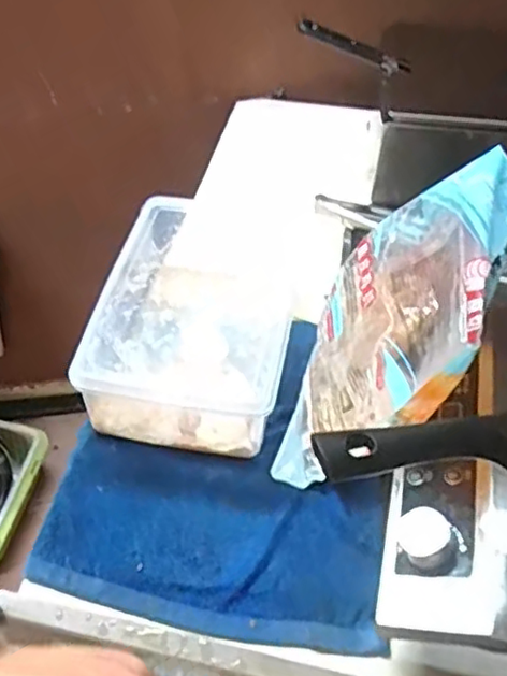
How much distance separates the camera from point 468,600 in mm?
497

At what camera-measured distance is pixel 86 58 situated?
50.36 inches

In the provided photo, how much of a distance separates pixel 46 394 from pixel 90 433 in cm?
99.3

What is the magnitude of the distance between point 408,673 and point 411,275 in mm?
324

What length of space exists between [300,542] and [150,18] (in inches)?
38.45

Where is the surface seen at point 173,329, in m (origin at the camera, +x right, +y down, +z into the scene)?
(-0.078, -0.008, 0.663)

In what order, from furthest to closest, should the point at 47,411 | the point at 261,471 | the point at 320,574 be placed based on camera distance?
the point at 47,411 → the point at 261,471 → the point at 320,574

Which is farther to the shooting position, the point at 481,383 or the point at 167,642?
the point at 481,383

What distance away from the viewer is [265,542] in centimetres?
61.1

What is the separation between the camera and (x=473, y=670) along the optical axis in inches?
21.69

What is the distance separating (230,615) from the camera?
1.876ft

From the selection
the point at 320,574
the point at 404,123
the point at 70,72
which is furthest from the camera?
the point at 70,72

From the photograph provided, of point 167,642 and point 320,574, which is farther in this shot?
point 320,574

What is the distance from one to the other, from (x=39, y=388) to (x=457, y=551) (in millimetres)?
1262

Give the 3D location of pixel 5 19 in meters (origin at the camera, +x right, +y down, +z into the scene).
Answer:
(-0.420, -0.539, 1.124)

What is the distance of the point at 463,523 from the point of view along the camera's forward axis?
53.3 centimetres

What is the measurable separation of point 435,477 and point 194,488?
0.707 feet

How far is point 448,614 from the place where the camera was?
1.630ft

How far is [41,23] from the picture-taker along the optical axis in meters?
1.153

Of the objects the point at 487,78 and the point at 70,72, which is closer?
the point at 487,78

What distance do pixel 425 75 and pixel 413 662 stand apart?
0.698 meters

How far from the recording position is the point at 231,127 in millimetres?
1079

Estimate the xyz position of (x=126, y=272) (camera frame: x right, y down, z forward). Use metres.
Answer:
(-0.133, -0.068, 0.706)
